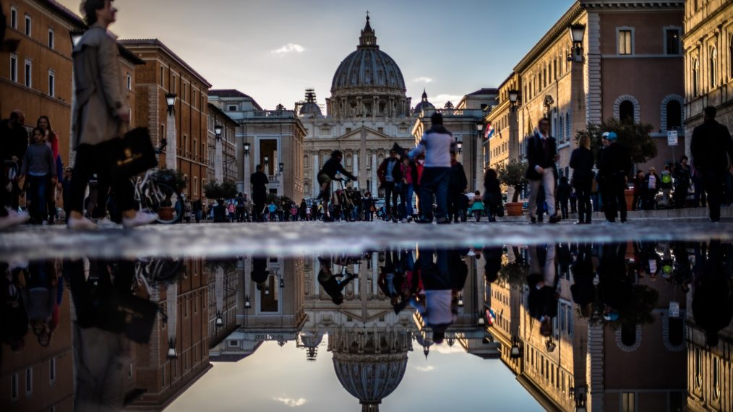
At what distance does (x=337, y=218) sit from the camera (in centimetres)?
2698

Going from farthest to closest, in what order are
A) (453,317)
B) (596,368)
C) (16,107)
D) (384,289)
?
(16,107)
(384,289)
(453,317)
(596,368)

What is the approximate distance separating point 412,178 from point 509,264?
43.0 ft

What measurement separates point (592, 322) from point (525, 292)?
122 cm

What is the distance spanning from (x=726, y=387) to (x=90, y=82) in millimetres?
7589

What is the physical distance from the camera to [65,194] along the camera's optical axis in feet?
72.0

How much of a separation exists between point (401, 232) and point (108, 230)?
3.56 m

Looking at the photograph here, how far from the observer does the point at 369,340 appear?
272cm

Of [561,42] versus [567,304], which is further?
[561,42]

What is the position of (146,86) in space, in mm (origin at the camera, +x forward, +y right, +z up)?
(53281, -13017, 7075)

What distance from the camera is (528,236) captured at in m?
9.95

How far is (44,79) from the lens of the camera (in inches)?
1484

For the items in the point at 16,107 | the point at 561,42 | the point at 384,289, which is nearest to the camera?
the point at 384,289

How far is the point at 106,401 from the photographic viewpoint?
206 cm

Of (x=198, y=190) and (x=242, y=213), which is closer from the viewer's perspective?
(x=242, y=213)

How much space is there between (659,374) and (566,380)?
260 mm

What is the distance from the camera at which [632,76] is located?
4528cm

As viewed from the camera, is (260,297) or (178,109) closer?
(260,297)

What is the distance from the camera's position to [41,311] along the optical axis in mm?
3719

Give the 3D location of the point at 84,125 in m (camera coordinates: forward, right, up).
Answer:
(8.70, -2.72, 0.78)

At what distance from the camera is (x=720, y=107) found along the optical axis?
32.6 m

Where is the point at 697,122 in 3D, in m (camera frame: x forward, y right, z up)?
(36.00, 13.24, 3.34)

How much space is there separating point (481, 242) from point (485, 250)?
3.40ft
